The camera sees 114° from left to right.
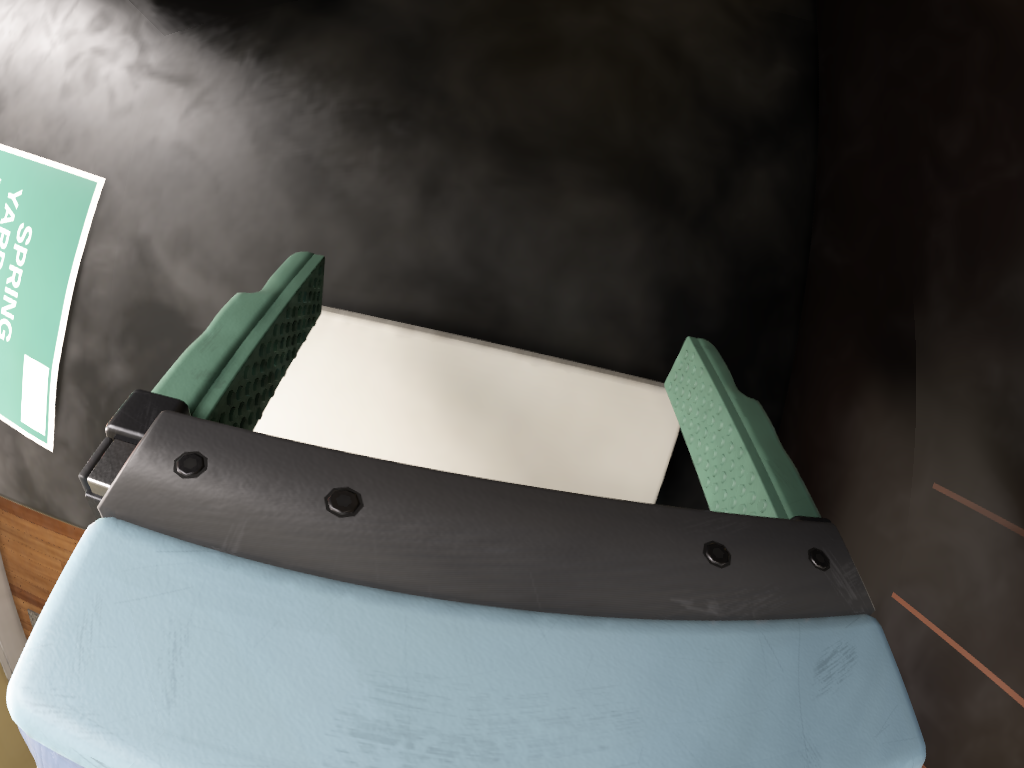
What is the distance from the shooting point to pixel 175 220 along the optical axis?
0.624ft

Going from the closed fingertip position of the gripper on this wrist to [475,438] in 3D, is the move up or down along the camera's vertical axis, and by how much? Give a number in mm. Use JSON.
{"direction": "down", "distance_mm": 40}

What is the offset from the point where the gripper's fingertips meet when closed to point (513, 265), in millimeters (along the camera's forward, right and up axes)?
(60, 2, 31)

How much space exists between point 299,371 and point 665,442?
0.15 m

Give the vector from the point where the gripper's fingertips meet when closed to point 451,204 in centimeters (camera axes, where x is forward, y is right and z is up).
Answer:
(5.2, -2.3, 5.6)

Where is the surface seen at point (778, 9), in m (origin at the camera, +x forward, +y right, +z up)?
(0.196, 0.141, 0.198)

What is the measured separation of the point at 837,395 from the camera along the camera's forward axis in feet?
0.65

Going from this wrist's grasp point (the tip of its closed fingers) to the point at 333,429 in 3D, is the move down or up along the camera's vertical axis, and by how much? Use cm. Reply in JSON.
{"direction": "down", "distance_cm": 3.7}

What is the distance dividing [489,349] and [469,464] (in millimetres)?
48

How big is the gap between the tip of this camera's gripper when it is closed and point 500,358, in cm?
4.9

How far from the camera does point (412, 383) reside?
7.78 inches

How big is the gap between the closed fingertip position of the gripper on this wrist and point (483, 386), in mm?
54

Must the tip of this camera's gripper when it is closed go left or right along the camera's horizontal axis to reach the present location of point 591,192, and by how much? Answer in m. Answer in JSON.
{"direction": "right", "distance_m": 0.036}

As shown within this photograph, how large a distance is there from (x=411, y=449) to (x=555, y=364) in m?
0.07

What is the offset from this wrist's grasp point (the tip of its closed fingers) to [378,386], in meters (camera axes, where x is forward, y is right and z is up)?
(0.045, -0.050, -0.019)

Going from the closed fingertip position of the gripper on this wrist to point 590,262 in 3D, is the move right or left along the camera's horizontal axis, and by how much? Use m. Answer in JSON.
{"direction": "right", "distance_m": 0.035}

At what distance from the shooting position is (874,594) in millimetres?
156

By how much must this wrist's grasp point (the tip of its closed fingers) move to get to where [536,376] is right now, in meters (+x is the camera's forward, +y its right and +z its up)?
(0.051, 0.011, -0.015)

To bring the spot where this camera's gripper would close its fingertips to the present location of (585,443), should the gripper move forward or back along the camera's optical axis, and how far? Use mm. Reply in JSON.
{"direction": "forward", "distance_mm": 59}

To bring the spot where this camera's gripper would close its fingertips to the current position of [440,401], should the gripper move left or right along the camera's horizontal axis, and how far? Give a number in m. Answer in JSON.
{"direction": "left", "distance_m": 0.026}
